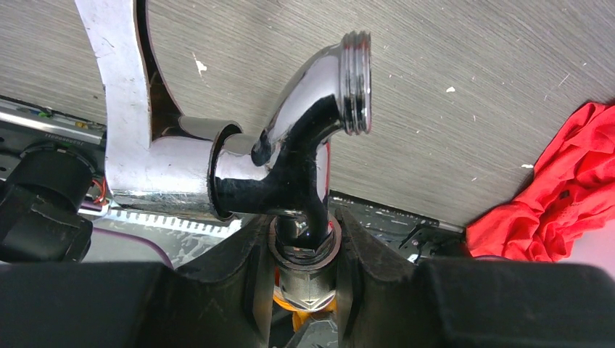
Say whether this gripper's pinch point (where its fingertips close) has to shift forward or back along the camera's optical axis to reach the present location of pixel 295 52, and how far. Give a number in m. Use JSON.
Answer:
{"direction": "forward", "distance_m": 0.156}

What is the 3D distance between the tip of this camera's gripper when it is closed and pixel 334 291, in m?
0.041

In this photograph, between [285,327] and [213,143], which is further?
[285,327]

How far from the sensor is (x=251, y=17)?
27.7 centimetres

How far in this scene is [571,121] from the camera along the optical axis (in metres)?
0.434

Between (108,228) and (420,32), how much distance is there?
44.8 centimetres

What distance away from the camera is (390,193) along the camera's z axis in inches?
18.64

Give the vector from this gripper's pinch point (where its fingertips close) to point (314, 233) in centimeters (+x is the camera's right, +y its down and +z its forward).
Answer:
(0.5, 0.1, -4.6)

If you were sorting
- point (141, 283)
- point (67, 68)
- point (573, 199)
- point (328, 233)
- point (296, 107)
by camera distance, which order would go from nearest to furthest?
point (141, 283) → point (296, 107) → point (328, 233) → point (67, 68) → point (573, 199)

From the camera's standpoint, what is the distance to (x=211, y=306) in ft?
0.169

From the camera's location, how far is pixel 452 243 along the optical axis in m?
0.577

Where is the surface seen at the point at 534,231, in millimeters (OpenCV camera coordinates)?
(397, 97, 540)

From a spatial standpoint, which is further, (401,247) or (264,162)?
(401,247)

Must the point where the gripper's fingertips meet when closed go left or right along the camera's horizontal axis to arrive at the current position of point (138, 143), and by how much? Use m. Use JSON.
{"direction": "left", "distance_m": 0.043}

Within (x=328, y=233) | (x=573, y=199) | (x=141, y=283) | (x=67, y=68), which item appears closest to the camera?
(x=141, y=283)

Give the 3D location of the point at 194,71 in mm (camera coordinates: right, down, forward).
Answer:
(-108, -101, 301)

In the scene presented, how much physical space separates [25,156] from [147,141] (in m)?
0.328

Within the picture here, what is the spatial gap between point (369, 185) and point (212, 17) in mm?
294

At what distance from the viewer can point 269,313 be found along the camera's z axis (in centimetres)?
10.3

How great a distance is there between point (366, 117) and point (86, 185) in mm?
352

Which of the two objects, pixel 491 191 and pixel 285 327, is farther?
pixel 491 191

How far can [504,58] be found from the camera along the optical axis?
13.78 inches

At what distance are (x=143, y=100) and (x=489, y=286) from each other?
0.281ft

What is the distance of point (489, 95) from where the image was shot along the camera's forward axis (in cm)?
38.2

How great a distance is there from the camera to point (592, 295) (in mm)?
33

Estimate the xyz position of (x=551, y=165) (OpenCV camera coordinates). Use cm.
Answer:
(37.7, -1.6, 47.8)

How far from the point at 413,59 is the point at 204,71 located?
21.5cm
